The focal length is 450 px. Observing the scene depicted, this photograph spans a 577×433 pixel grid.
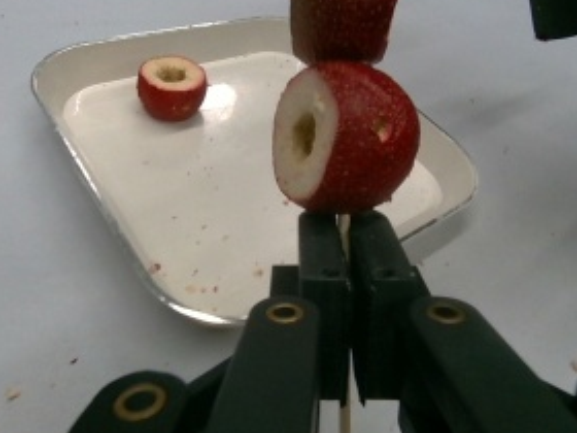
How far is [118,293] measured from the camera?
0.144 m

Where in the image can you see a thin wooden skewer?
(345, 423)

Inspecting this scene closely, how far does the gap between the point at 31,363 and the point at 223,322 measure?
55 mm

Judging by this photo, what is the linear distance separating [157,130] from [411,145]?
0.460 ft

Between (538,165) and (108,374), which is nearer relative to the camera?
(108,374)

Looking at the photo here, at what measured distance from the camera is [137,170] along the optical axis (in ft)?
0.576

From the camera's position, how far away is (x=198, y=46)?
22.6 cm

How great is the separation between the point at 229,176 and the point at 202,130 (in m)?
0.029

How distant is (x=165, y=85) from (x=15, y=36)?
3.84 inches

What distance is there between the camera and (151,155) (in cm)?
18.2

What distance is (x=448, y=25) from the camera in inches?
13.31

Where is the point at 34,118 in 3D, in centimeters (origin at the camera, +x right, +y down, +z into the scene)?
(-10.6, -4.1, 18.6)

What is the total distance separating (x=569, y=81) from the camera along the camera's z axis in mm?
320

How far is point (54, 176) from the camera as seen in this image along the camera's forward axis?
0.169 metres

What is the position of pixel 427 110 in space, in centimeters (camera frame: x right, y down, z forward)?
(7.9, -6.1, 25.5)

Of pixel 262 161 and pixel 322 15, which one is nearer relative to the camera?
pixel 322 15

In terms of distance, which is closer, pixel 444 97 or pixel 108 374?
pixel 108 374

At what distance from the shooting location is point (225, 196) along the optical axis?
176 millimetres
